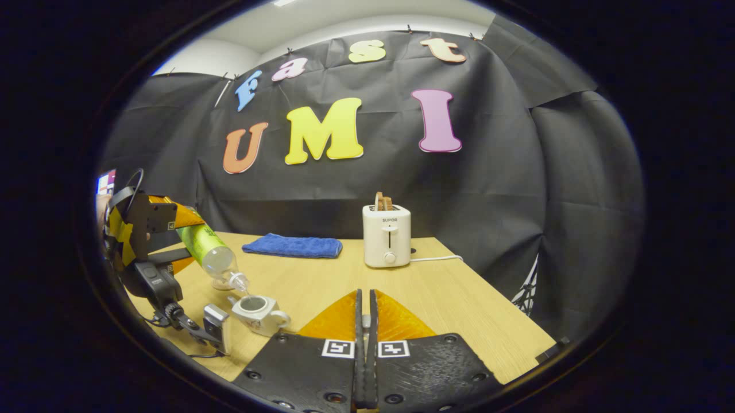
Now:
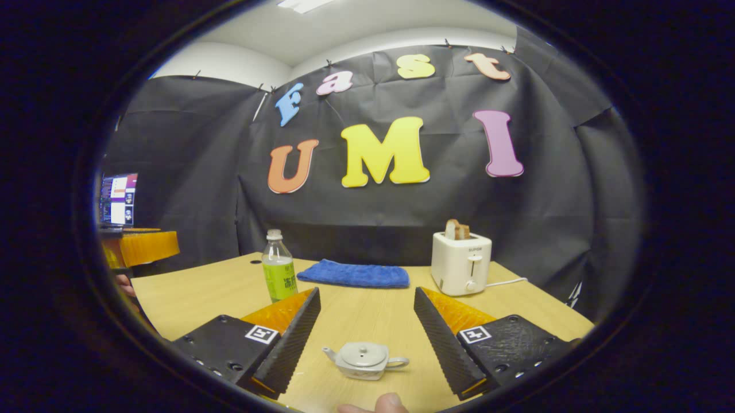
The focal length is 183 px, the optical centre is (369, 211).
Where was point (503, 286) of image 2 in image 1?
[431, 262]
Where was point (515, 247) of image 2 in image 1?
[456, 225]
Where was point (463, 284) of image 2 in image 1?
[381, 256]
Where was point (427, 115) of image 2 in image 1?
[368, 95]
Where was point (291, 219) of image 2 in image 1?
[242, 197]
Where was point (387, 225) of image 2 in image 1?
[323, 199]
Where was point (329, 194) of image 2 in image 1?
[274, 172]
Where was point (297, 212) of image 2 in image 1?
[247, 190]
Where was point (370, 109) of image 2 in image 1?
[315, 92]
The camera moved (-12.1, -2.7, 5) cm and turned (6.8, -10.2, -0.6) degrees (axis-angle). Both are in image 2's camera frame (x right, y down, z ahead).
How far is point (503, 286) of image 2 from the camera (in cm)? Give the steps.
In image 1: (431, 262)
Lens distortion: too large to triangulate
Depth ≈ 38.4 cm
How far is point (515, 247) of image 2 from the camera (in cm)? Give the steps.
In image 1: (456, 225)
Lens distortion: too large to triangulate
Depth ≈ 52.4 cm
